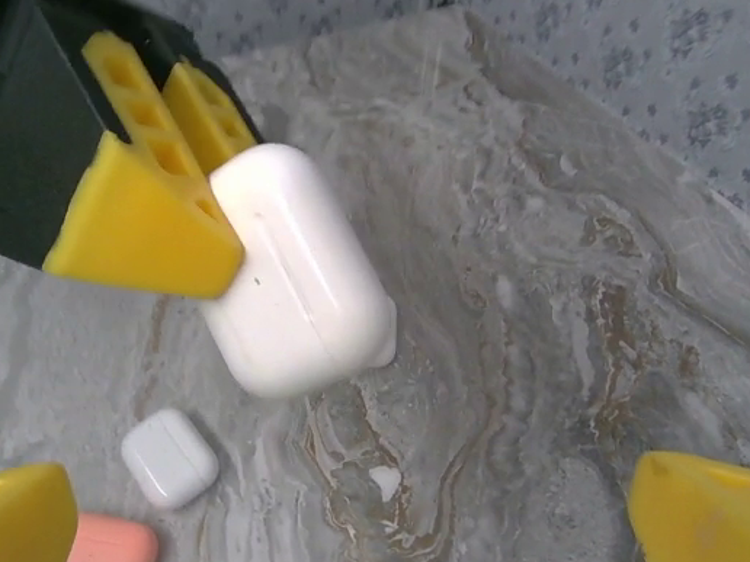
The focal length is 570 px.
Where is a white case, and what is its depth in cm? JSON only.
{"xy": [304, 320], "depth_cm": 13.1}
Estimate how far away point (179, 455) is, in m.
0.336
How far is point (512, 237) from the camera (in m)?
0.483
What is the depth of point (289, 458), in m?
0.356
